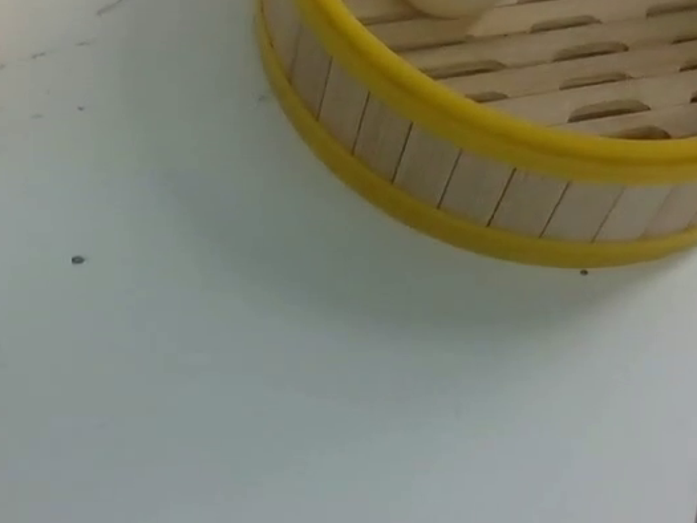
| depth at point <560, 426> | 39 centimetres |
| distance camera to the basket located at <519, 145> | 36 centimetres |
| point <121, 5> distance from viewpoint | 46 centimetres |
